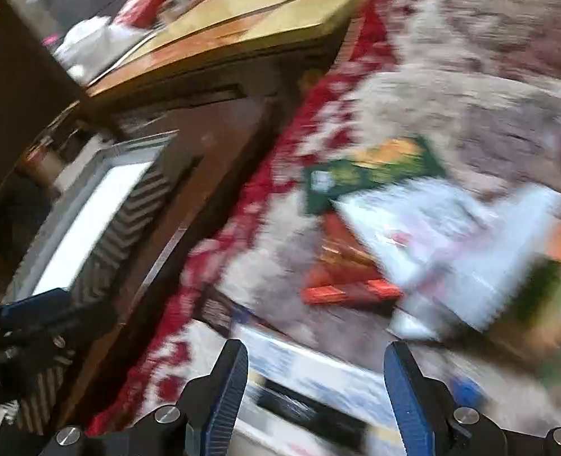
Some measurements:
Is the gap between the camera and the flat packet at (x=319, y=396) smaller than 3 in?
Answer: No.
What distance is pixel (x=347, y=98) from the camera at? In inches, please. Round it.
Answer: 12 in or so.
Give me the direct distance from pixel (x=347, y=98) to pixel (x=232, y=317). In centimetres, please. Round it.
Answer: Approximately 23 cm.
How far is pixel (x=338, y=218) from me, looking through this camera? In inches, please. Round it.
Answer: Somewhere near 8 in.
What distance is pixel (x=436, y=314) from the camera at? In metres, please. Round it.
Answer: Roughly 0.13 m.
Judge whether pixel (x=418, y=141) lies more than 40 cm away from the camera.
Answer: No.
